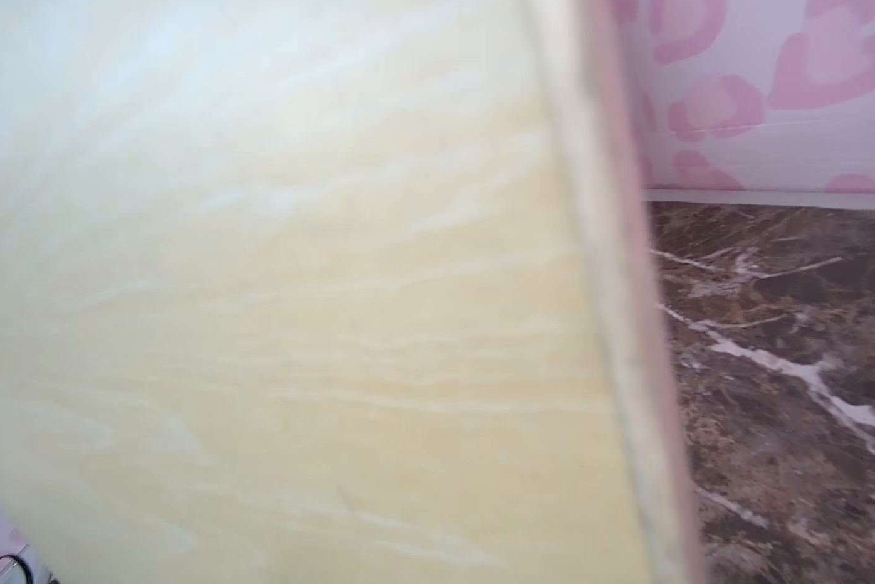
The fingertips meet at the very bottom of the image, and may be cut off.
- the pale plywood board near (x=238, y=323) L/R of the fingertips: Left
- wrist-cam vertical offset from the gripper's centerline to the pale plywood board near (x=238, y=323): Up 6.1 centimetres
